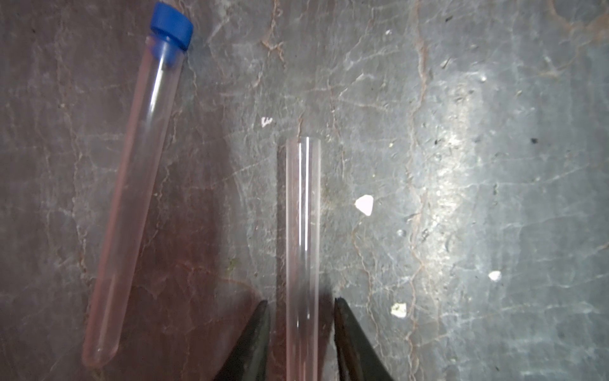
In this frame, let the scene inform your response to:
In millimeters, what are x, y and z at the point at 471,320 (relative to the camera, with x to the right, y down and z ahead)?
(77, 56, 97)

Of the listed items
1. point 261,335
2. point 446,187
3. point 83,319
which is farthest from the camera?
point 83,319

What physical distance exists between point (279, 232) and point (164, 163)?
69 mm

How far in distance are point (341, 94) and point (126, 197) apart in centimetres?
12.0

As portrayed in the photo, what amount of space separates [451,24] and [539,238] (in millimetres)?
96

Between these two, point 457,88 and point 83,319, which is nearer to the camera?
point 457,88

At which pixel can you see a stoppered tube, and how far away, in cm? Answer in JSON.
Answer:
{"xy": [132, 197], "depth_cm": 11.1}

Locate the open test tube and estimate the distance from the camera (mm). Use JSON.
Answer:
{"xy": [302, 230], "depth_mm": 102}

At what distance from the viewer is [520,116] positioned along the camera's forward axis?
0.305ft

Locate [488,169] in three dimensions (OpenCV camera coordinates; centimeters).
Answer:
(8.2, -0.8, 9.5)

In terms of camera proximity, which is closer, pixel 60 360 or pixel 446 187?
pixel 446 187

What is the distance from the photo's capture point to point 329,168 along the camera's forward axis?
102 millimetres

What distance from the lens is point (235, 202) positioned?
10.7 centimetres

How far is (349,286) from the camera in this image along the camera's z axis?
10.2 centimetres

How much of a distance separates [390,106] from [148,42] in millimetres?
125

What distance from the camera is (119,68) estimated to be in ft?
0.37

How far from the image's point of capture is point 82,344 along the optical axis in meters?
0.12

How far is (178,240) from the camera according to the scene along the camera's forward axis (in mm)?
111

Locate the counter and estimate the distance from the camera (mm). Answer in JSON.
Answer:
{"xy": [494, 164], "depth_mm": 95}

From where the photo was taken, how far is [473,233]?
9.6 centimetres
